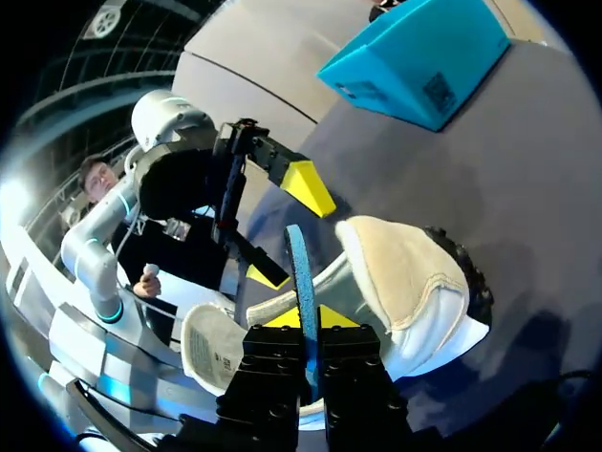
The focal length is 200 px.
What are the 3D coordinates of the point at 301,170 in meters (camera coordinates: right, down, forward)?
(0.000, -0.036, 0.127)

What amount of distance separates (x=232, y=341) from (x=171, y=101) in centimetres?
29.2

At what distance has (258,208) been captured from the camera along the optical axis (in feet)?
2.924

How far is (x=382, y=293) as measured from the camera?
0.064 meters

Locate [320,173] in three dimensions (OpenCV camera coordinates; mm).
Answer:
(45, -122, 455)

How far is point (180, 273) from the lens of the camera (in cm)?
82.4

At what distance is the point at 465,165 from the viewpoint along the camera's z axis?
0.486 feet

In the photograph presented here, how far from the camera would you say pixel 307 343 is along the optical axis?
0.083 metres

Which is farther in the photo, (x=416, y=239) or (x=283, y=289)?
(x=283, y=289)

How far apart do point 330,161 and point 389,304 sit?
1.371ft

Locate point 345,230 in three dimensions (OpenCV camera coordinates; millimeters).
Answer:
(18, 2, 80)

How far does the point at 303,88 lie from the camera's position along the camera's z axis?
4.121 ft

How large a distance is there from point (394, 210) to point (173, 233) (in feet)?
3.074

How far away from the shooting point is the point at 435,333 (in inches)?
2.63

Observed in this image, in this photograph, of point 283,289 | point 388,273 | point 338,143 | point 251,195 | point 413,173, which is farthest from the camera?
point 251,195

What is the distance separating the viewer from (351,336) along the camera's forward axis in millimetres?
76

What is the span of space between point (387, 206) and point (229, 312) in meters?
2.389

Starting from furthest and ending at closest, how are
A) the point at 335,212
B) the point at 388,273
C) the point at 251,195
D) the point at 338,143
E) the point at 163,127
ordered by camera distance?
the point at 251,195, the point at 338,143, the point at 335,212, the point at 163,127, the point at 388,273

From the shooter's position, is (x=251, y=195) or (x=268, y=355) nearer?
(x=268, y=355)

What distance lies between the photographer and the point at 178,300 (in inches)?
86.06

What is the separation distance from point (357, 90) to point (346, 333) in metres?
0.391

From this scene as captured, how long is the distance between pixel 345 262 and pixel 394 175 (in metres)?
0.175

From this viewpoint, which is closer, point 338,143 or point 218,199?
point 218,199
